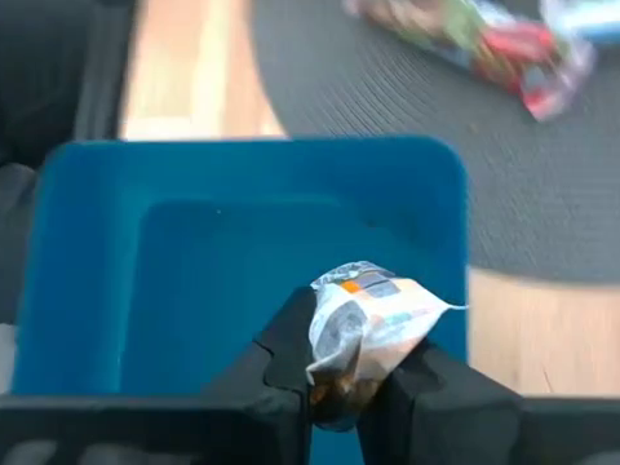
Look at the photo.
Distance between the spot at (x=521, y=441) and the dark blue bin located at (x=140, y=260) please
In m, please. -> 0.242 m
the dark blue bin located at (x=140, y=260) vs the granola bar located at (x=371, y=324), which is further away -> the dark blue bin
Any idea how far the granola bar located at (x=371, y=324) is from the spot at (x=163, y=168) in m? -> 0.171 m
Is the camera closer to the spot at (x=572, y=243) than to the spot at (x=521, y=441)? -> no
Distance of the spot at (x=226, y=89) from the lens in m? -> 0.259 m
